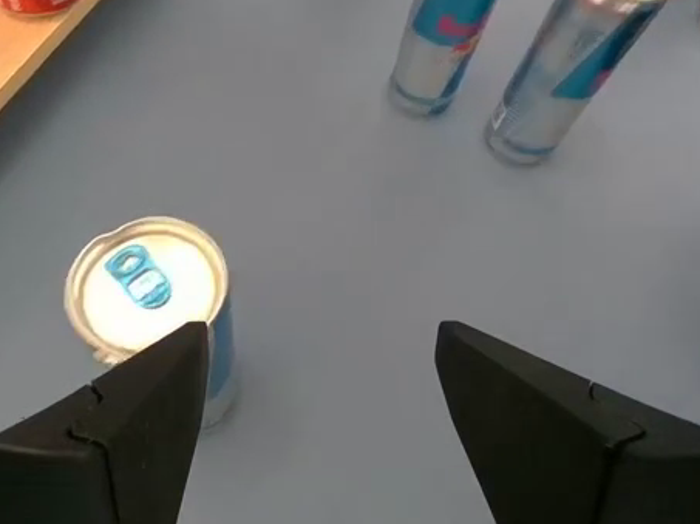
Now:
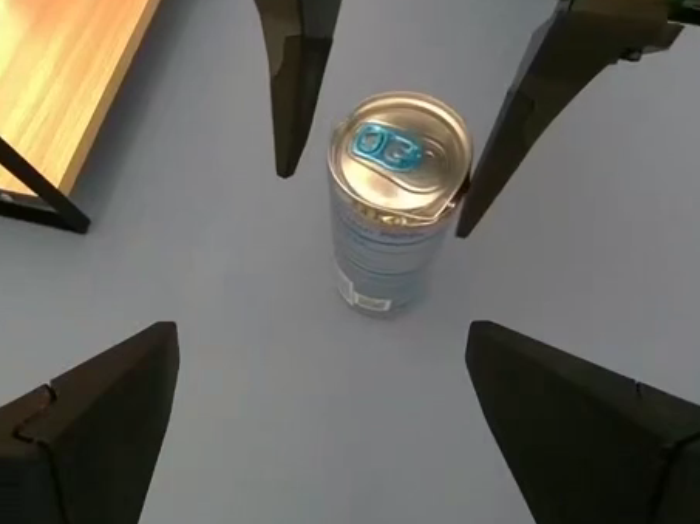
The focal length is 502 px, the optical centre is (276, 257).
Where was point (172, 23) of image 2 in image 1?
[51, 96]
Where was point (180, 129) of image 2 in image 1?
[26, 205]
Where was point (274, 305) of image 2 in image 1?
hidden
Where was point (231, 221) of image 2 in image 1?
[51, 315]
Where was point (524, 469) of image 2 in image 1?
on the gripper
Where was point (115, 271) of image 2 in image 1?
out of view
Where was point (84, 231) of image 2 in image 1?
out of view
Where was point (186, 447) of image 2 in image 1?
out of view
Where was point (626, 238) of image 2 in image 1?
hidden
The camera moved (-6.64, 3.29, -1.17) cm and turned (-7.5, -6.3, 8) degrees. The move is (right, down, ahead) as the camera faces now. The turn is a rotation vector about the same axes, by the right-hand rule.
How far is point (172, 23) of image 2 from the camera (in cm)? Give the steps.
Same point in image 1: (51, 96)
Lens distortion: small
Without the rotation = (51, 96) rotated by (7.5, 6.3, -8) degrees = (81, 59)
Parallax in x = 81 - 172 = -91 px
Pixels from centre = 81 - 276 = -195 px
Depth = (focal length * move right - pixels from centre * move ahead) / parallax = (502 * (-6.64) - (-195) * (-1.17)) / (-91) = (-3333.28 - 228.15) / (-91) = -3561.43 / (-91) = 39.1 cm
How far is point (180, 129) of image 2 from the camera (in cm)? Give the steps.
Same point in image 1: (26, 205)
Lens distortion: small
Without the rotation = (26, 205) rotated by (7.5, 6.3, -8) degrees = (79, 172)
Parallax in x = 79 - 180 = -101 px
Pixels from centre = 79 - 276 = -197 px
Depth = (focal length * move right - pixels from centre * move ahead) / parallax = (502 * (-6.64) - (-197) * (-1.17)) / (-101) = (-3333.28 - 230.49) / (-101) = -3563.77 / (-101) = 35.3 cm
